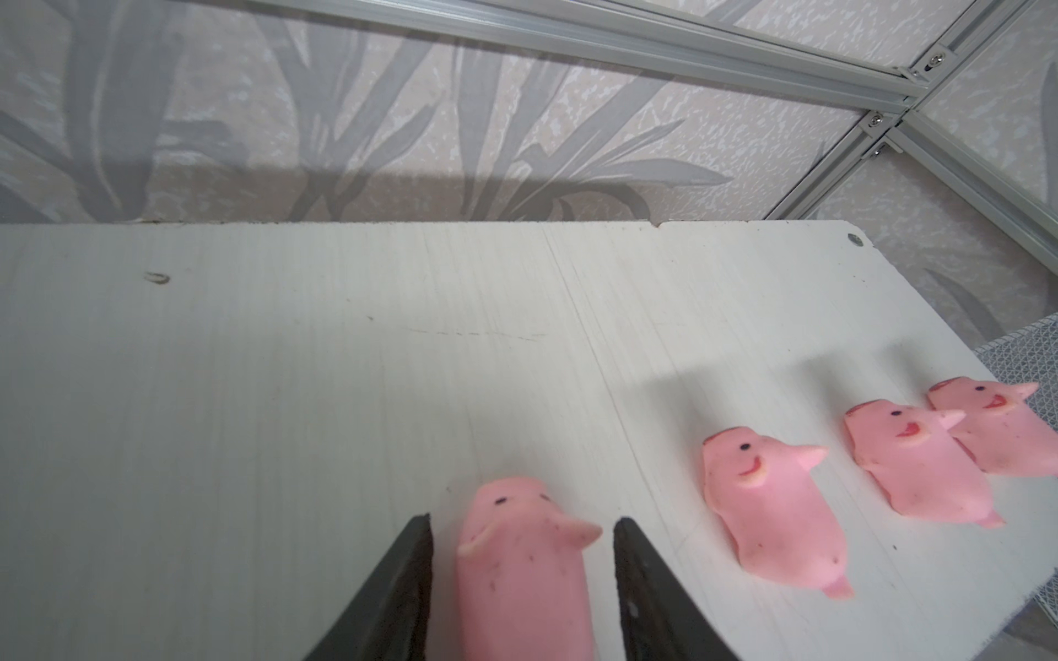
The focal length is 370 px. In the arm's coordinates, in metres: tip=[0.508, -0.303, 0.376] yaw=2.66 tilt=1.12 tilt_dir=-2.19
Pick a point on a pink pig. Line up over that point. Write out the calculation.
Pink pig: at (519, 563)
Going straight down, the gripper lands at: (524, 543)
Gap right in the picture ≈ -0.004 m
Gap up in the picture ≈ -0.005 m
Picture right, in the arm's axes = (cos(yaw), sin(yaw)) = (cos(2.66), sin(2.66)) = (-0.886, 0.463)
Picture up, in the arm's axes = (-sin(yaw), cos(yaw)) = (-0.463, -0.886)
Move = gap right * picture right + gap up * picture up = -0.004 * (-0.886, 0.463) + (-0.005) * (-0.463, -0.886) = (0.006, 0.003) m
New position = tip + move = (0.508, -0.303) + (0.006, 0.003) = (0.514, -0.300) m
Distance to move = sqrt(0.006^2 + 0.003^2) = 0.007 m
Lined up already (within 0.02 m)? 0.007 < 0.02, so yes
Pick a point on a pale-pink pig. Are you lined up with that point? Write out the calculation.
Pale-pink pig: at (766, 499)
Going straight down, the gripper lands at: (524, 543)
Gap right in the picture ≈ 0.075 m
Gap up in the picture ≈ 0.012 m
Picture right, in the arm's axes = (cos(yaw), sin(yaw)) = (cos(2.66), sin(2.66)) = (-0.886, 0.463)
Picture up, in the arm's axes = (-sin(yaw), cos(yaw)) = (-0.463, -0.886)
Move = gap right * picture right + gap up * picture up = 0.075 * (-0.886, 0.463) + 0.012 * (-0.463, -0.886) = (-0.072, 0.024) m
New position = tip + move = (0.508, -0.303) + (-0.072, 0.024) = (0.436, -0.279) m
Distance to move = sqrt((-0.072)^2 + 0.024^2) = 0.076 m
Lined up (within 0.02 m)? 0.076 >= 0.02, so no
